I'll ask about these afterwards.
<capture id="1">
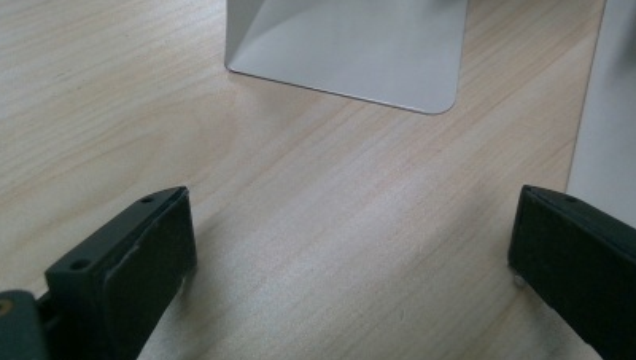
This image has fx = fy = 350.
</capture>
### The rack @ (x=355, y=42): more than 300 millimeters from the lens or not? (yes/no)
No

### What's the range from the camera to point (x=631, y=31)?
Roughly 144 millimeters

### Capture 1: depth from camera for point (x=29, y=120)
Roughly 121 millimeters

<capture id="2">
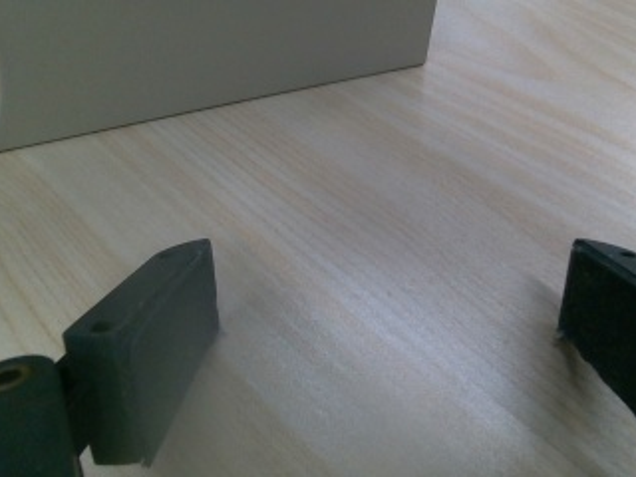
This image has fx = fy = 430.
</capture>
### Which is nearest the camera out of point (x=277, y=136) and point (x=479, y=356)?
Point (x=479, y=356)

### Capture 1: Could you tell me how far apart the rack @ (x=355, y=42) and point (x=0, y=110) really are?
Roughly 134 millimeters

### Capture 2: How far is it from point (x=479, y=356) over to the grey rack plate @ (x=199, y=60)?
Roughly 121 millimeters

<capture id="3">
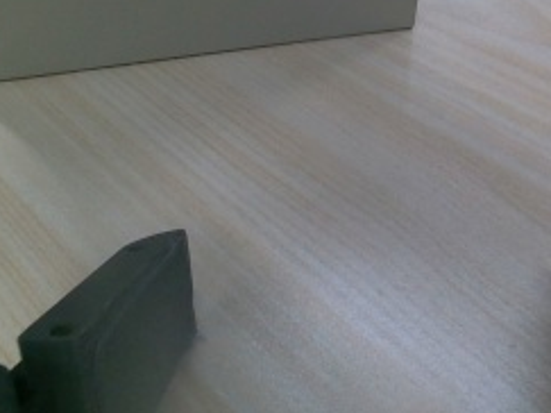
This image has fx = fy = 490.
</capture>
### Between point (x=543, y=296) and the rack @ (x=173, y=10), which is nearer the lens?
Point (x=543, y=296)

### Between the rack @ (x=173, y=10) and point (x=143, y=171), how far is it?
Roughly 46 millimeters

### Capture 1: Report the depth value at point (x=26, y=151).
Roughly 116 millimeters

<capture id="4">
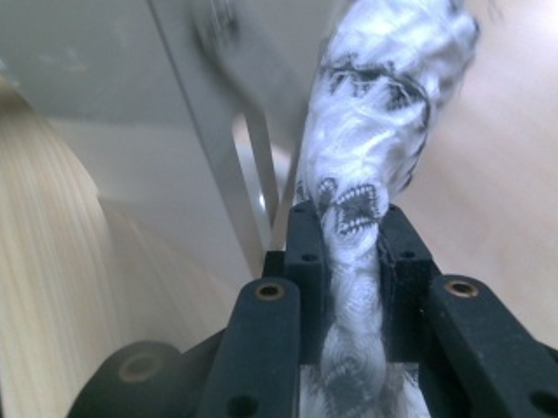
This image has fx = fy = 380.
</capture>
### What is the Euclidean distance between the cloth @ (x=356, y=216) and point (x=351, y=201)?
Roughly 4 millimeters

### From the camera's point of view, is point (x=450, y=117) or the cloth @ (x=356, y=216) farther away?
Point (x=450, y=117)

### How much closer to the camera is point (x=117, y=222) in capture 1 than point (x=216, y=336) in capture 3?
40 millimeters

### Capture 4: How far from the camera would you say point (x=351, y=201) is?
Roughly 81 millimeters

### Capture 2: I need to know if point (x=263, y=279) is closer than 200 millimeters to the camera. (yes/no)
Yes

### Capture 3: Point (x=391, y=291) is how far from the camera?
Roughly 109 millimeters

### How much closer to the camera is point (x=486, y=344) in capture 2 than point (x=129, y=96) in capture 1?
23 millimeters

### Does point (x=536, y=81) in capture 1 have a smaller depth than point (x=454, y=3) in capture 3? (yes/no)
Yes

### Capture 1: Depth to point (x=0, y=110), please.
Roughly 123 millimeters

